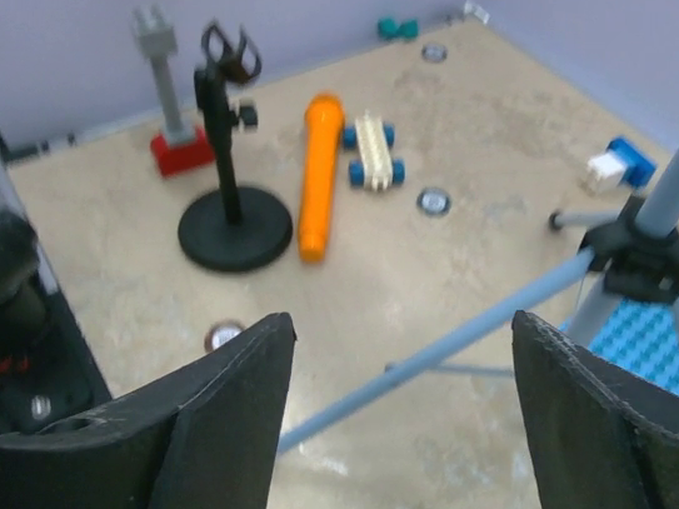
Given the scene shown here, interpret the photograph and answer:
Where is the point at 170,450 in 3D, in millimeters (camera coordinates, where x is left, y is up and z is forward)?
(23, -27, 77)

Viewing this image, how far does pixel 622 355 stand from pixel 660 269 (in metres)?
0.244

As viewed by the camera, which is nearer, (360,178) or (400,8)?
(360,178)

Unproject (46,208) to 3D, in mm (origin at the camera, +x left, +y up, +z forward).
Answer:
(303, 48, 605)

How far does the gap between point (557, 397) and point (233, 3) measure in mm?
729

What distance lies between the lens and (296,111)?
71.4cm

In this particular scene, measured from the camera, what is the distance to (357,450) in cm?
44.0

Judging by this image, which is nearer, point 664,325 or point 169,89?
point 664,325

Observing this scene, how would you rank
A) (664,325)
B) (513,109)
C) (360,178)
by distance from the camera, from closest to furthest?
(664,325) → (360,178) → (513,109)

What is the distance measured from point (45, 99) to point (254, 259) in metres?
0.347

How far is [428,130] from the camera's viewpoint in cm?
69.5

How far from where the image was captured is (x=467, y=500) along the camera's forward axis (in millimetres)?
413

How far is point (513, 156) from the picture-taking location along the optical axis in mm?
667

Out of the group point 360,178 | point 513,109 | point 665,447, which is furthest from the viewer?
point 513,109

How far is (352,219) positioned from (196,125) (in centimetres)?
20.6

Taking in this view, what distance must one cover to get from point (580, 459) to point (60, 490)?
3.01 inches

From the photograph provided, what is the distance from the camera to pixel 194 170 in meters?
0.642

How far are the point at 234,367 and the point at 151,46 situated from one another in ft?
1.605

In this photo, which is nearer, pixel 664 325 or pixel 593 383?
pixel 593 383

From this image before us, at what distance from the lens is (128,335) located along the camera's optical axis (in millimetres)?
508

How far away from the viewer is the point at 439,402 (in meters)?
0.465

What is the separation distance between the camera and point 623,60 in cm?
71.4

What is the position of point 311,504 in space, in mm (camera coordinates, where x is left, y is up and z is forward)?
(20, -190, 415)
